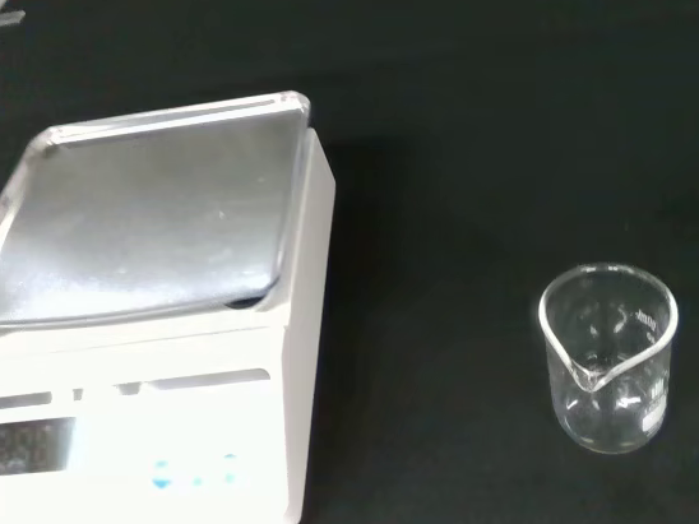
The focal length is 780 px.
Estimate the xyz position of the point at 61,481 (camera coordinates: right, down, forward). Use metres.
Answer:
(-0.135, 0.103, 0.376)

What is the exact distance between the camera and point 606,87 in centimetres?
51.6

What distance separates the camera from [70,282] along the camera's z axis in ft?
1.355

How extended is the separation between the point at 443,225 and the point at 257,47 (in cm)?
28.0

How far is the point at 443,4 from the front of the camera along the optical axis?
0.632m

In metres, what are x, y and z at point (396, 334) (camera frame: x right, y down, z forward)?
(0.025, 0.040, 0.425)

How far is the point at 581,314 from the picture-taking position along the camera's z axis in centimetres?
34.4

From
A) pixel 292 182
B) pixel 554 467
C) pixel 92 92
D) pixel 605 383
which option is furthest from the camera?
pixel 92 92

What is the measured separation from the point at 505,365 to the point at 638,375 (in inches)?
4.00

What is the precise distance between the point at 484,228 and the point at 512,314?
6.6 centimetres

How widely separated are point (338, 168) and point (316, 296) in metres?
0.125

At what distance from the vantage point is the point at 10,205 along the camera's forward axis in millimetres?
467

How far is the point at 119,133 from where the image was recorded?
0.495 m

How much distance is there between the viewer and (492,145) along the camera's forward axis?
19.90 inches

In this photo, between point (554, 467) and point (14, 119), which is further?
point (14, 119)

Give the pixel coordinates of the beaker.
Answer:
(606, 357)

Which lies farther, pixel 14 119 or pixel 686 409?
pixel 14 119

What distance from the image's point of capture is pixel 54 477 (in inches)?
14.86
